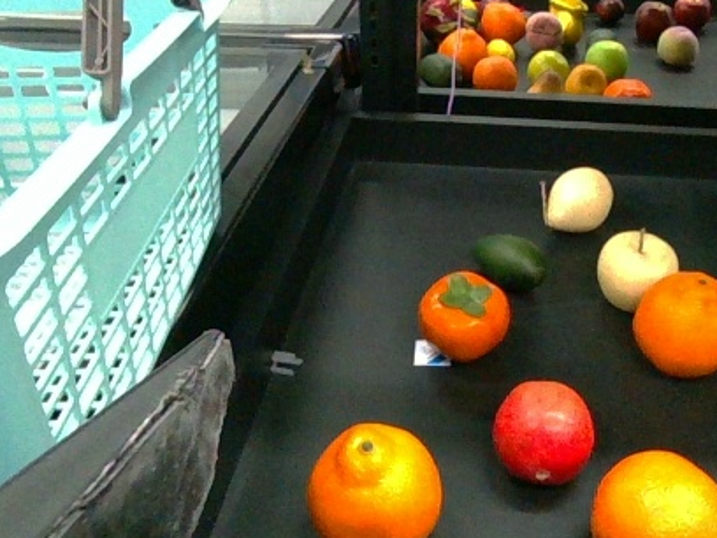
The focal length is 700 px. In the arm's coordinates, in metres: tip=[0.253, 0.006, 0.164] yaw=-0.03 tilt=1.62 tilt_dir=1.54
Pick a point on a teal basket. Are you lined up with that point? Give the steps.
Teal basket: at (46, 187)
Going straight down, the gripper lands: below the picture
Offset right in the picture ≈ -0.161 m
Offset up in the picture ≈ 0.165 m
Picture right, in the arm's axes = (cos(yaw), sin(yaw)) = (cos(-0.03), sin(-0.03)) = (1.000, -0.030)
Picture up, in the arm's axes = (-sin(yaw), cos(yaw)) = (0.030, 1.000)
Move = offset right × picture right + offset up × picture up = -0.161 × (1.000, -0.030) + 0.165 × (0.030, 1.000) = (-0.156, 0.170) m
Target = tip + move = (0.253, 0.006) + (-0.156, 0.170) = (0.097, 0.176) m
Distance to move = √((-0.156)² + 0.170²) = 0.231 m
Lined up (within 0.02 m)? 0.231 ≥ 0.02, so no
